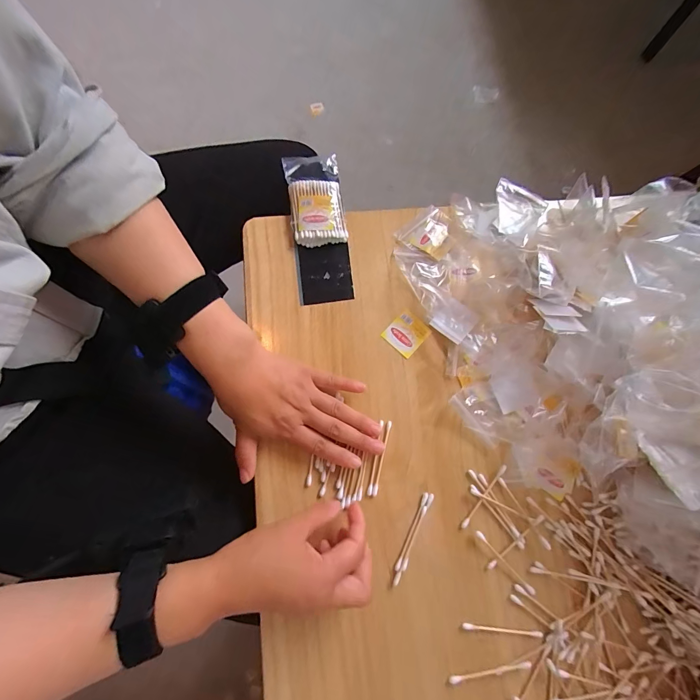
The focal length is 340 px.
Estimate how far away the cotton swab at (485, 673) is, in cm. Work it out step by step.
Opposite edges: (447, 682), (531, 664)
Physical size: about 7.5 cm
Apparent size = sqrt((531 - 447)^2 + (682 - 664)^2) = 86 px
Depth = focal length * physical size / apparent size = 340 * 7.5 / 86 = 29.7 cm
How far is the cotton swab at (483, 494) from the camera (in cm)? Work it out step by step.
Opposite edges: (505, 464), (460, 529)
Physical size: about 7.7 cm
Apparent size = sqrt((505 - 460)^2 + (529 - 464)^2) = 79 px
Depth = focal length * physical size / apparent size = 340 * 7.7 / 79 = 33.1 cm
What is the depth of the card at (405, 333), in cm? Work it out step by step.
Opposite edges: (419, 319), (393, 348)
Physical size: about 4.2 cm
Apparent size = sqrt((419 - 393)^2 + (348 - 319)^2) = 39 px
Depth = focal length * physical size / apparent size = 340 * 4.2 / 39 = 36.6 cm
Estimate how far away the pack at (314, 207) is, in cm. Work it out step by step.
Opposite edges: (307, 157), (321, 246)
Physical size: about 10.6 cm
Apparent size = sqrt((321 - 307)^2 + (246 - 157)^2) = 90 px
Depth = focal length * physical size / apparent size = 340 * 10.6 / 90 = 40.0 cm
